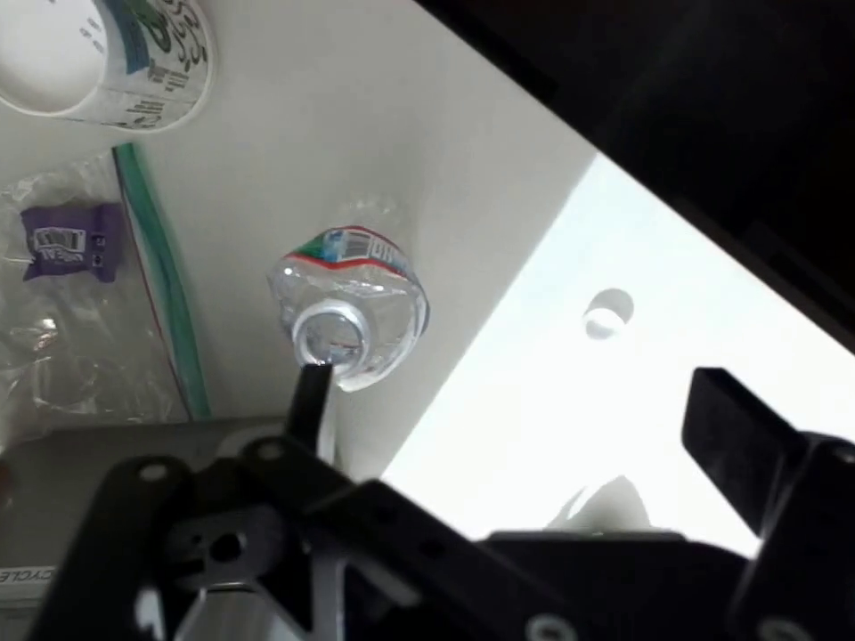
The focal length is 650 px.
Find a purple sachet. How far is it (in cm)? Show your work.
Location: (76, 234)
Edges: (72, 206), (74, 273)
Apparent size = sqrt((74 - 72)**2 + (273 - 206)**2) = 67 px
Physical size ~ 4.0 cm
Depth = focal length * physical size / apparent size = 650 * 4.0 / 67 = 38.8 cm
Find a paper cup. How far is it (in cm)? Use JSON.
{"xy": [91, 60], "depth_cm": 26.7}
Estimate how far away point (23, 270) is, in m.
0.41
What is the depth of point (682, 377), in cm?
44.9
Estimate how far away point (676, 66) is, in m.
1.12
